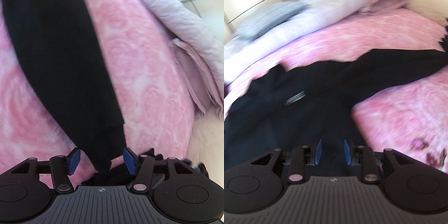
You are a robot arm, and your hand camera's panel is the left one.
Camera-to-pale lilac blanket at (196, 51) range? Approximately 0.412 m.
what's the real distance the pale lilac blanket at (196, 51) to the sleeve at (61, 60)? About 0.543 m, straight-line.
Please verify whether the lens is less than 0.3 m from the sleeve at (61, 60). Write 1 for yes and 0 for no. 1
